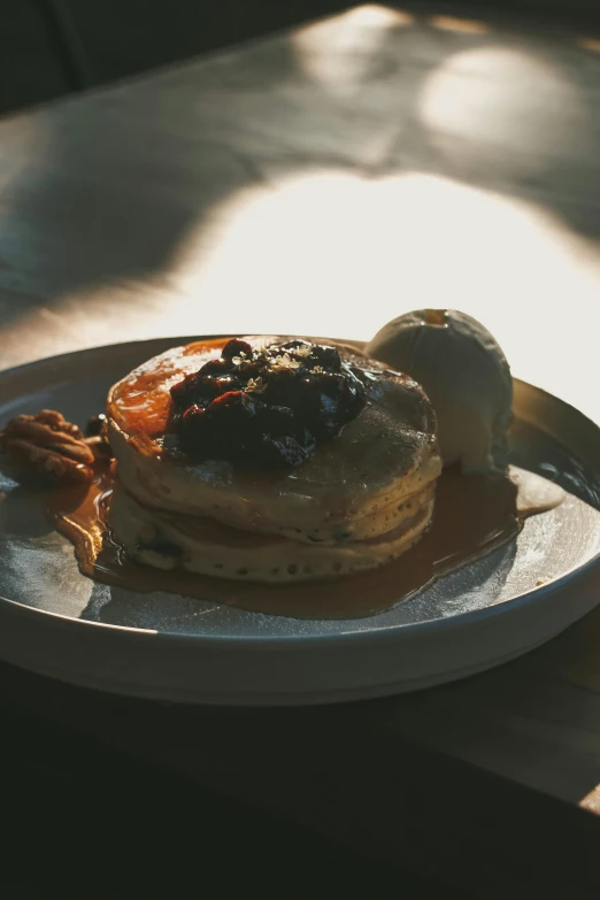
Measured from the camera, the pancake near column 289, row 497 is 500 mm away.
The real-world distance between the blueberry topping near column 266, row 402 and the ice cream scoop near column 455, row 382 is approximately 100 mm.
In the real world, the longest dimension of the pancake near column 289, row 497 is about 103 mm.
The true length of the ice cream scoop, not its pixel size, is 66 mm.
